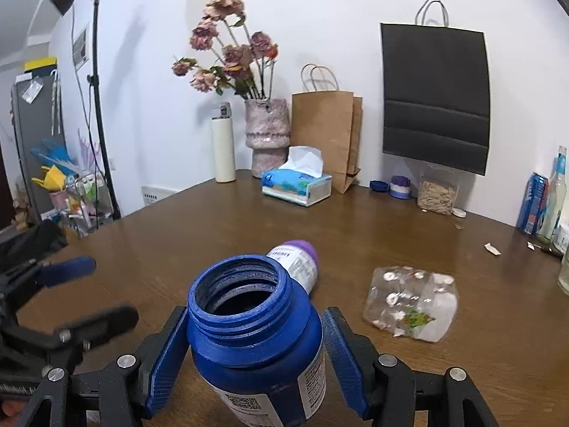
Which of the blue jar or the flower vase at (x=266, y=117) survives longer if the picture is cropped downward from its top?
=> the blue jar
Would a gripper entering from the left border of the photo reach the black bag at (x=436, y=70) sooner than one entering from the right border?
=> no
